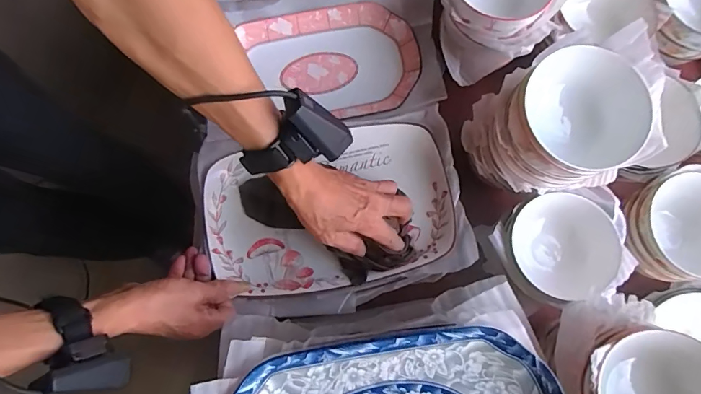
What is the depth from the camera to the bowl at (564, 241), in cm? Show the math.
Edges: (508, 247), (622, 247)
Real size across the view ≈ 13.7 cm
Size in the image = 622 - 508 = 114 px
Focal length ≈ 410 px
Depth = focal length · real size / size in the image = 410 · 13.7 / 114 = 49.3 cm
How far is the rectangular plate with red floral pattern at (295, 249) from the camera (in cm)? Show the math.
Edges: (206, 241), (450, 187)
Real size across the view ≈ 31.8 cm
Size in the image = √((450 - 206)² + (241 - 187)²) = 250 px
Depth = focal length · real size / size in the image = 410 · 31.8 / 250 = 52.2 cm
